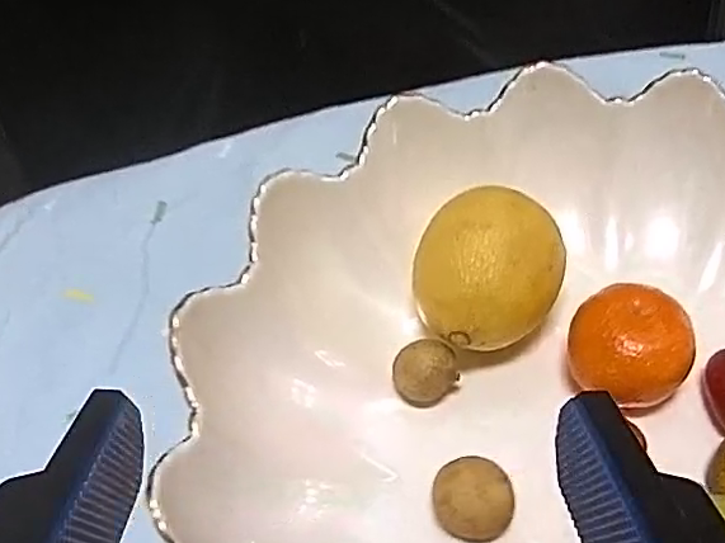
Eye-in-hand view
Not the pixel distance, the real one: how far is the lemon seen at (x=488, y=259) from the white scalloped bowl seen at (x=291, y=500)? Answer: Roughly 10.2 cm
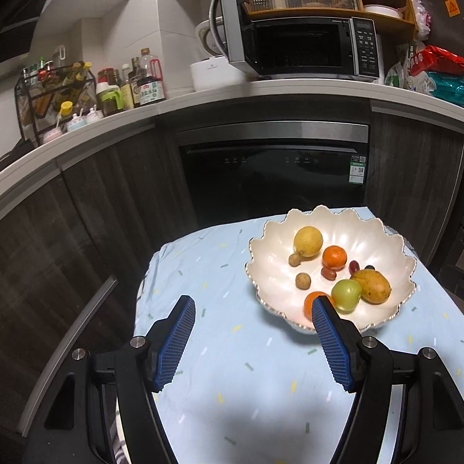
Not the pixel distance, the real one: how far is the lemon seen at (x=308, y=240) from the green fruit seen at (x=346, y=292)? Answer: Roughly 12.4 cm
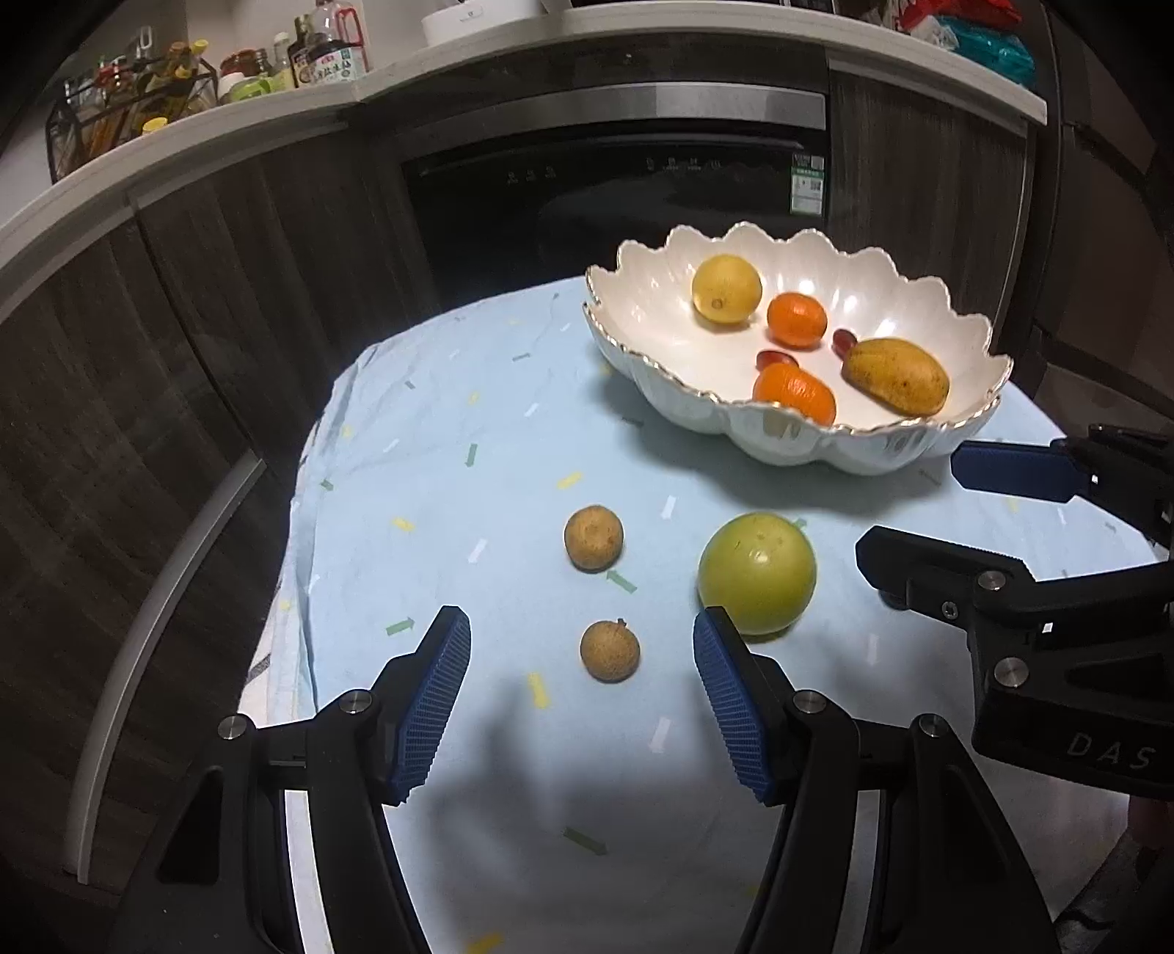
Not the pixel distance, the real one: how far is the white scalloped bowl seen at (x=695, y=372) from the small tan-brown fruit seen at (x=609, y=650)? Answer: Roughly 19.8 cm
